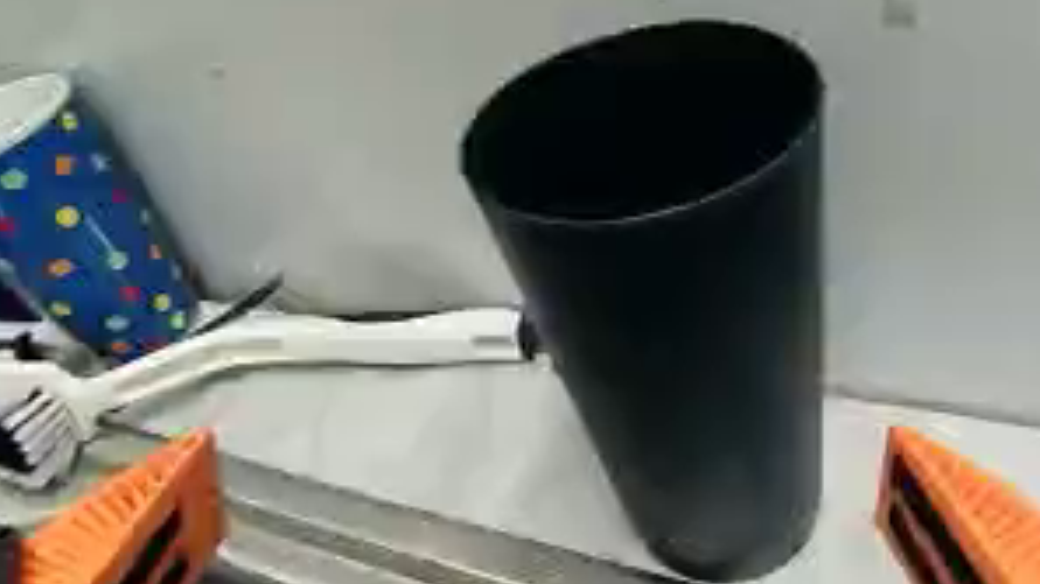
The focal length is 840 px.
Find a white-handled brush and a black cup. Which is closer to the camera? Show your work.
White-handled brush: at (26, 421), depth ≈ 38.4 cm
Black cup: at (646, 169), depth ≈ 25.2 cm
Compare the depths: 25.2 < 38.4
Closer to the camera: black cup
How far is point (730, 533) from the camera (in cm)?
26.2
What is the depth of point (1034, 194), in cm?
24.5
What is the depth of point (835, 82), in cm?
24.7
